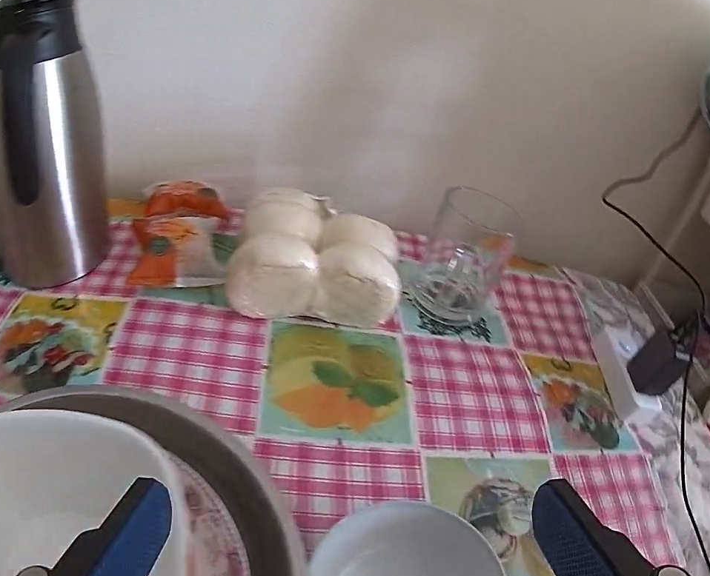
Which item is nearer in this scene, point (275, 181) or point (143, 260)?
point (143, 260)

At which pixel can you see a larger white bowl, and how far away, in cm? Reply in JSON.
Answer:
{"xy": [39, 513], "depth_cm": 16.6}

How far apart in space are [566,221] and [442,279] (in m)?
0.314

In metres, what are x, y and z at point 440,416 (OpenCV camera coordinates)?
(0.070, 0.102, 0.352)

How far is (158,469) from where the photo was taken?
0.153m

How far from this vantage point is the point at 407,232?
620mm

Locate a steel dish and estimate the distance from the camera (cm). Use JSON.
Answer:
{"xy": [270, 513], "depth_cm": 20.9}

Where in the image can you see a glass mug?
[462,260]

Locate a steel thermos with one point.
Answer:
(43, 142)

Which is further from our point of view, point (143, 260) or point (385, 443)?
point (143, 260)

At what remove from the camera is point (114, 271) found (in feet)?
1.324

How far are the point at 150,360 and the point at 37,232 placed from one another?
0.167 meters

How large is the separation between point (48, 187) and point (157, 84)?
0.669ft

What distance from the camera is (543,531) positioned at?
0.099m

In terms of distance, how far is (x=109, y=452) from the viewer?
163 millimetres

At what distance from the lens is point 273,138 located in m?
0.520

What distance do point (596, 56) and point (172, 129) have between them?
0.524m

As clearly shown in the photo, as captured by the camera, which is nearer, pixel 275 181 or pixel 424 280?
pixel 424 280

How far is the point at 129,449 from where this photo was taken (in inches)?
6.26

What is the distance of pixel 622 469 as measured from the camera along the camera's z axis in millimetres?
350

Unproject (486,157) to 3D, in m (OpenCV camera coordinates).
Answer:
(0.167, -0.171, 0.552)
